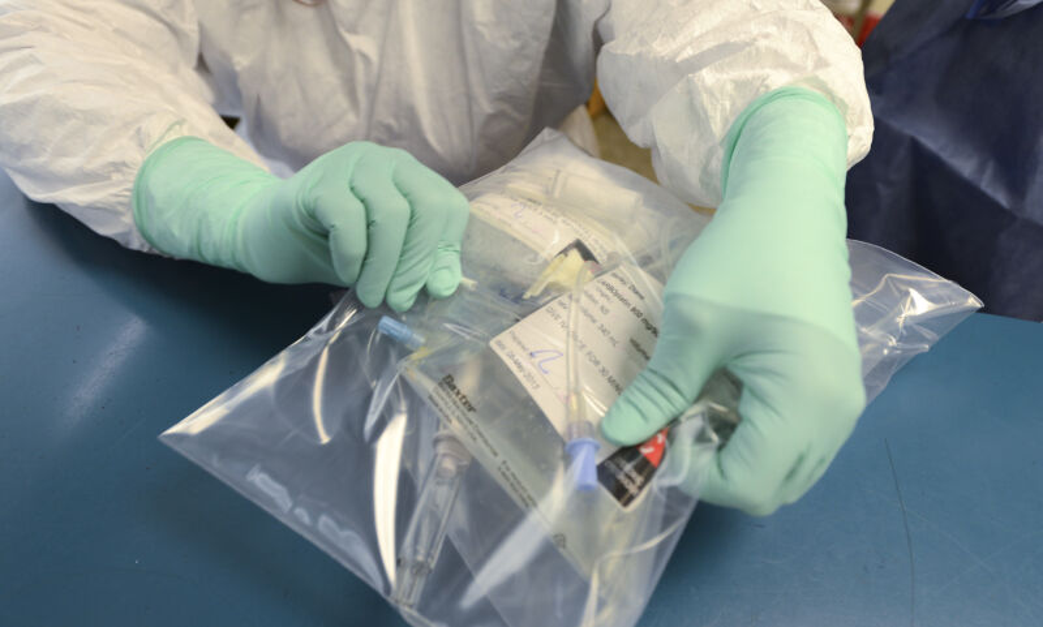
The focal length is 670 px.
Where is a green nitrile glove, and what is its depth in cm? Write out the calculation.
Pixel: (762, 310)
Edges: (734, 506), (797, 91)
Span in pixels = sqrt((797 - 734)^2 + (506 - 91)^2) = 420 px
True span ≈ 21.6 cm
Distance from the camera = focal length * true span / span in pixels = 670 * 21.6 / 420 = 34.5 cm
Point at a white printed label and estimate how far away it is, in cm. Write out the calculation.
Pixel: (597, 346)
Edges: (527, 390), (660, 286)
Span in pixels = sqrt((660 - 527)^2 + (390 - 286)^2) = 169 px
True span ≈ 9.7 cm
Distance from the camera = focal length * true span / span in pixels = 670 * 9.7 / 169 = 38.5 cm
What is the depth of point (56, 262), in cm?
54.2
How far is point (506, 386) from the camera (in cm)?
37.9
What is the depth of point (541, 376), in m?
0.368
